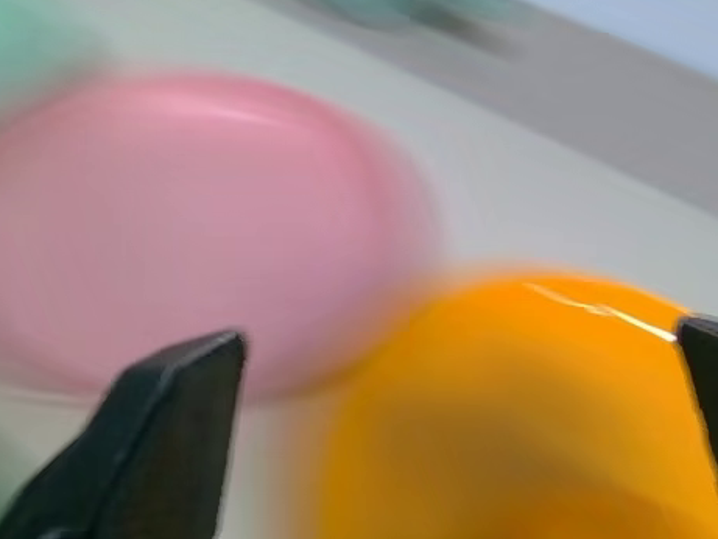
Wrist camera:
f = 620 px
The photo places the point at (223, 117) at a depth of 34.0 cm.
Of the two, the point at (556, 292) and the point at (564, 150), the farther is the point at (564, 150).
Seen from the camera, the point at (620, 170) lies at a depth of 37.7 cm.
The scene depth at the point at (408, 346) is 23.5 cm.
The point at (3, 524) sits 5.9 cm from the camera.
From the viewpoint of this photo, the point at (147, 382) is 7.4 cm away.
distance from the point at (408, 346) to the point at (147, 382) is roughly 16.8 cm
